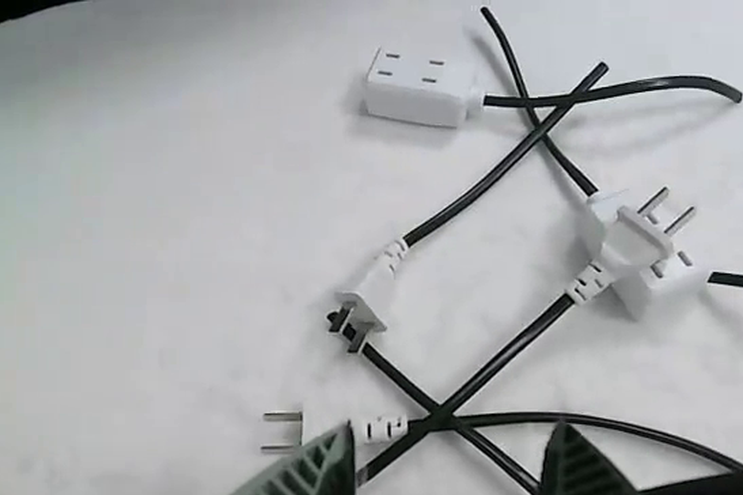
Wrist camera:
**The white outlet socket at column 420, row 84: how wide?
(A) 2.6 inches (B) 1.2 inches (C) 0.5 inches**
(B)

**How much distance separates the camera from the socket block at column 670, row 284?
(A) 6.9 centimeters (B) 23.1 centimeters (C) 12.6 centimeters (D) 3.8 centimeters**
(B)

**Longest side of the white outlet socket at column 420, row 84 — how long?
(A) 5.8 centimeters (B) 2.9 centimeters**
(A)

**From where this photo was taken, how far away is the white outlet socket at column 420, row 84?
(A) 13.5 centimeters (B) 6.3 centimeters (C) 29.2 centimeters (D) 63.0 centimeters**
(C)

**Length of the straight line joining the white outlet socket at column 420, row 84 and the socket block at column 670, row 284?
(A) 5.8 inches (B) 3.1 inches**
(A)

